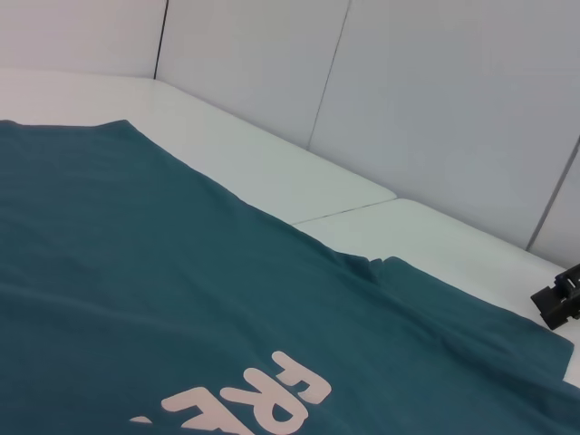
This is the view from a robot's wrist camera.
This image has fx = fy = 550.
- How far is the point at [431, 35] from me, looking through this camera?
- 80.6 cm.
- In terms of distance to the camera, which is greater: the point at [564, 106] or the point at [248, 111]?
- The point at [248, 111].
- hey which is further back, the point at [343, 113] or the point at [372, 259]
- The point at [343, 113].
